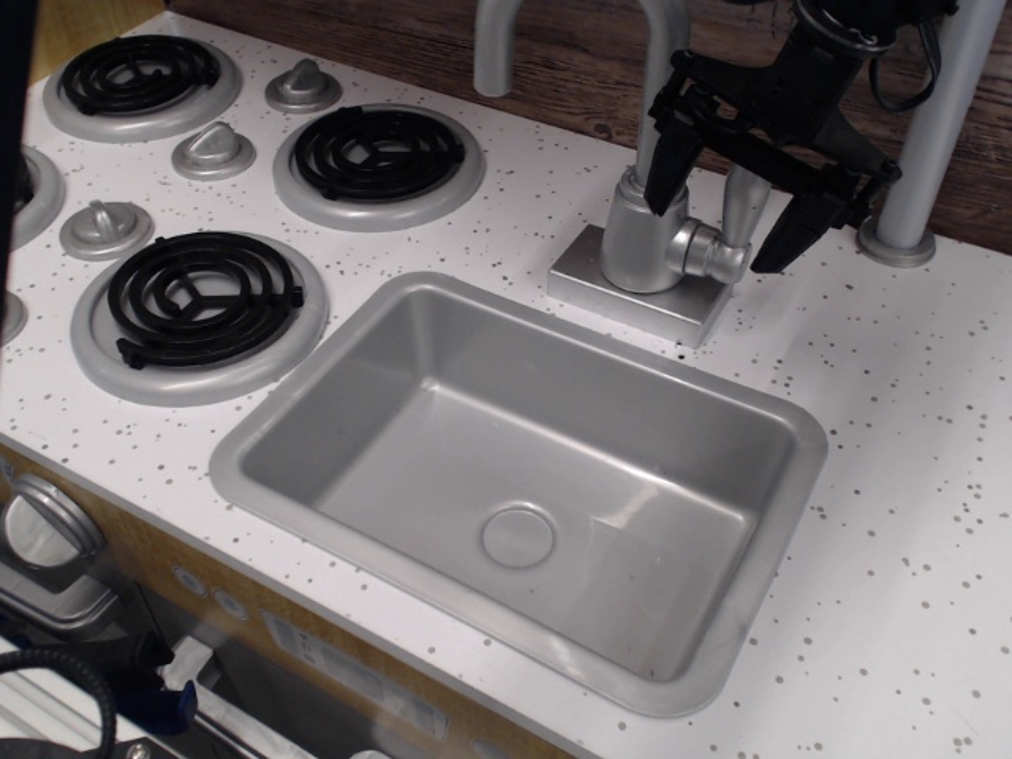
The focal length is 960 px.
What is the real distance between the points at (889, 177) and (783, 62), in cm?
6.4
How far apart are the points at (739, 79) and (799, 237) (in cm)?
7.0
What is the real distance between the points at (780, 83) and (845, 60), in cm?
2.5
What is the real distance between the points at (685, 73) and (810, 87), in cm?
5.0
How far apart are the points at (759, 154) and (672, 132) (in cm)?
3.7
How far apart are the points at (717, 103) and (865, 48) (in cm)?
7.8
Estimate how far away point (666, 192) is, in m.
0.42
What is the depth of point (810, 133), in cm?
37.6
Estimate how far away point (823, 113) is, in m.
0.37
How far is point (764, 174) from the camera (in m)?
0.40
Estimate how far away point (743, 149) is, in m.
0.40
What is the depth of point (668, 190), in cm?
41.8
